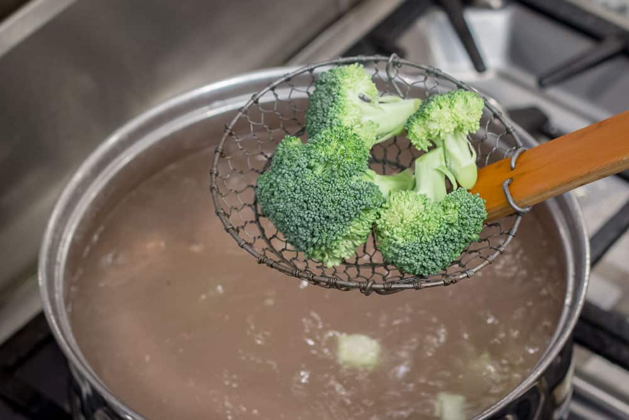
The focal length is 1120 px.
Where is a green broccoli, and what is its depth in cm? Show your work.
Location: (324, 194)
Edges: (268, 216), (406, 172)
Span in the image = √((406 − 268)² + (216 − 172)²) = 145 px
Real span ≈ 6.4 cm
Depth = focal length × real span ÷ span in the image = 1120 × 6.4 ÷ 145 = 49.4 cm
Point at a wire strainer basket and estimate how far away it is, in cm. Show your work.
Location: (386, 158)
Edges: (212, 168), (522, 213)
Span in the image = √((522 − 212)² + (213 − 168)²) = 313 px
Real span ≈ 16.5 cm
Depth = focal length × real span ÷ span in the image = 1120 × 16.5 ÷ 313 = 59.0 cm
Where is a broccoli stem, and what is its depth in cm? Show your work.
Location: (389, 115)
Edges: (363, 121), (421, 101)
Span in the image = √((421 − 363)² + (121 − 101)²) = 61 px
Real span ≈ 2.9 cm
Depth = focal length × real span ÷ span in the image = 1120 × 2.9 ÷ 61 = 53.2 cm
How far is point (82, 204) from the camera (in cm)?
59.5
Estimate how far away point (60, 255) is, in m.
0.58
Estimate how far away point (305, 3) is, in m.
0.75
